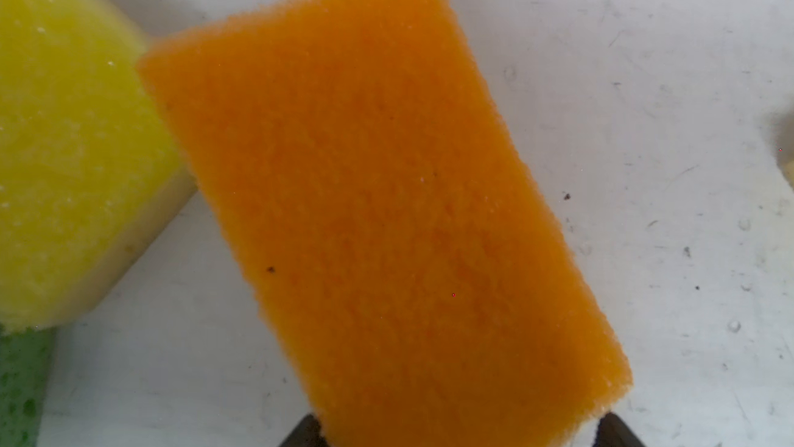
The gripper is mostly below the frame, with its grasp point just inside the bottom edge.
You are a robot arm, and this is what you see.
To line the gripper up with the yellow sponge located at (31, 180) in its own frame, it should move 10 centimeters to the left and 5 centimeters up.
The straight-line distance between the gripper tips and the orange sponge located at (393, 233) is 5 centimeters.
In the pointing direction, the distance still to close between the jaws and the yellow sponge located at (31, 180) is 3 centimeters.
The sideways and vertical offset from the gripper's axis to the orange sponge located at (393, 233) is 1 centimeter to the left and 4 centimeters up.
